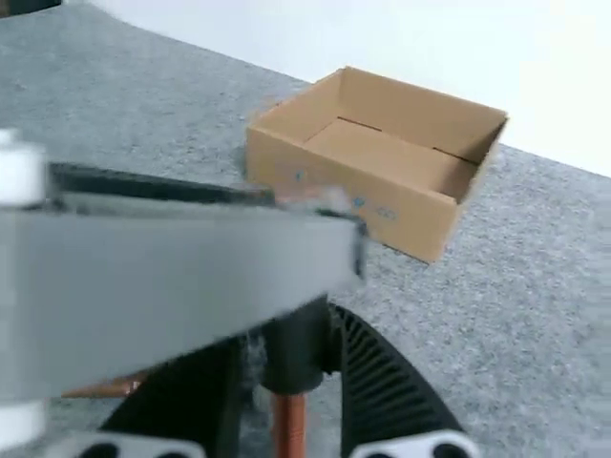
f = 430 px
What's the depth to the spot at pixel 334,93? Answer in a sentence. That's 40 centimetres.
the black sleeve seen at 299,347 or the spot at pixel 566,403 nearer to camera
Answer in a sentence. It's the black sleeve seen at 299,347.
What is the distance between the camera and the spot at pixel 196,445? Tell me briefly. Close to 7 centimetres.
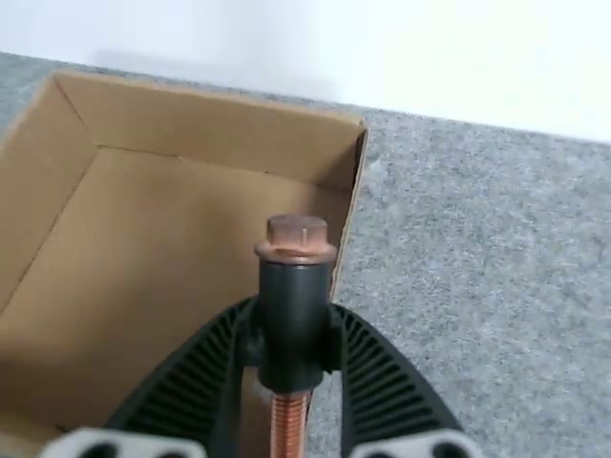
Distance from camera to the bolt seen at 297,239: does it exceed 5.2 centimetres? yes
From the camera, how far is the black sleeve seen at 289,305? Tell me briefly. About 11 centimetres.
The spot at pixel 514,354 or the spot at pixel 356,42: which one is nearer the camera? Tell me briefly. Closer: the spot at pixel 514,354
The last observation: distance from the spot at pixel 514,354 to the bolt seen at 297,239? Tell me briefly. Looks like 14 centimetres.
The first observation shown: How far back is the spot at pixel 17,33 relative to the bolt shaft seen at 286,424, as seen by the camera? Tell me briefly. About 41 centimetres.
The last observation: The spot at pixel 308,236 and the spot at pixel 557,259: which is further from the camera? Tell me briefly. Farther: the spot at pixel 557,259
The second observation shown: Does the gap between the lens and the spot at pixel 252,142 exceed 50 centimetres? no
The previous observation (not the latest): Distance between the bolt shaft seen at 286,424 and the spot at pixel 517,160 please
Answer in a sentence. My estimate is 36 centimetres.
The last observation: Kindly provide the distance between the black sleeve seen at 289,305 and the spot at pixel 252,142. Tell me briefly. Estimated: 13 centimetres.
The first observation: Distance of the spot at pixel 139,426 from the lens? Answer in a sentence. It's about 8 centimetres away.
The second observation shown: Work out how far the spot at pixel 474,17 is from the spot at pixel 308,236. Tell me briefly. roughly 16 centimetres
